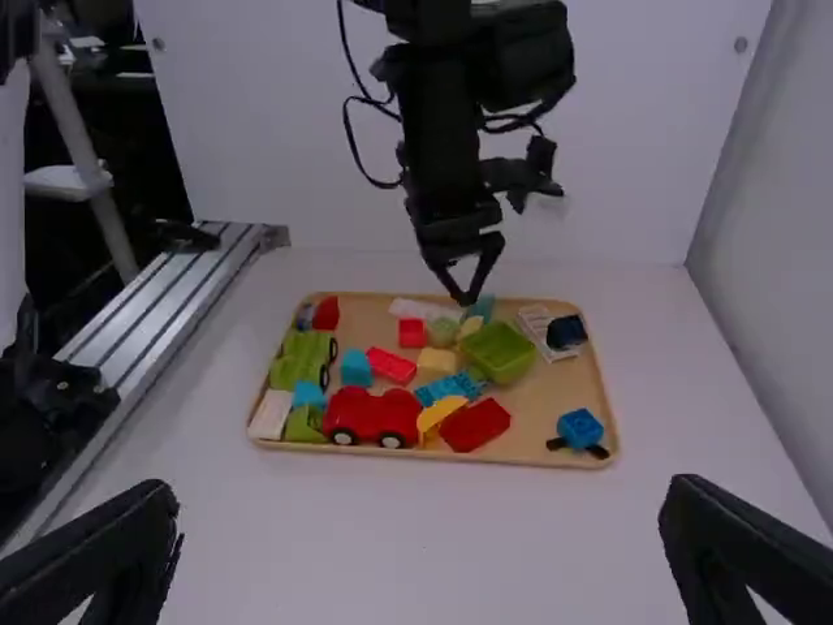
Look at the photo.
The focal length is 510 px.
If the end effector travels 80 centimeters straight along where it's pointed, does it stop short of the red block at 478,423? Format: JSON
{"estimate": false}

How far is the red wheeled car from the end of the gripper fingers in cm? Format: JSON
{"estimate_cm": 42}

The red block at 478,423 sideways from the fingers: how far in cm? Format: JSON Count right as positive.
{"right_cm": 6}

